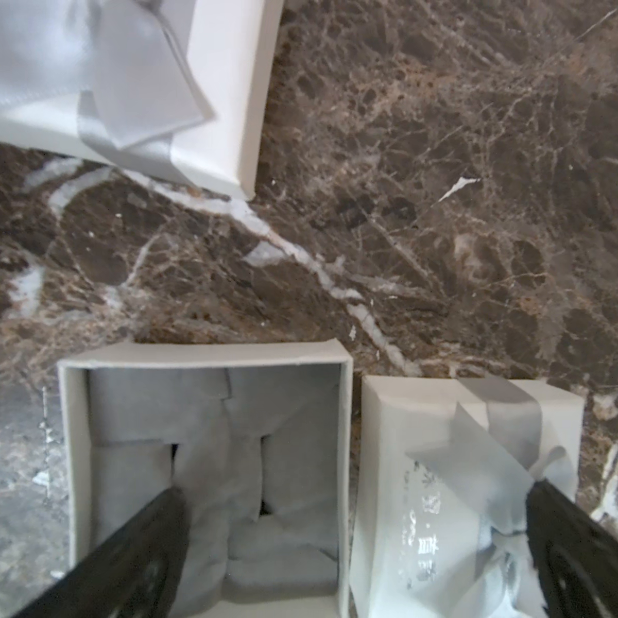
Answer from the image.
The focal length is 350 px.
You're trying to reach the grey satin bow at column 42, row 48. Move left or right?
It's left for the grey satin bow at column 42, row 48.
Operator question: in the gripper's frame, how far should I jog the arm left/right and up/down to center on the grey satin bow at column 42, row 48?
It's 6.8 cm left and 10.1 cm up.
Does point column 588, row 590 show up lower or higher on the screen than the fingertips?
Point column 588, row 590 is lower in the picture.
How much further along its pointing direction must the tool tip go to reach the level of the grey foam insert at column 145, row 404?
0.7 cm more.
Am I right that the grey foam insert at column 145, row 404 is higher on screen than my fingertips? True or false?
True.
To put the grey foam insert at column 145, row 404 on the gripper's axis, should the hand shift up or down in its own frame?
Go up.
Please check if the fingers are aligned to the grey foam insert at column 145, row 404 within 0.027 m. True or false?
False
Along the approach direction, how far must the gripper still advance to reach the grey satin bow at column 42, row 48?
The grey satin bow at column 42, row 48: 2.7 cm.
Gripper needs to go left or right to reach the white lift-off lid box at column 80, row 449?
Left!
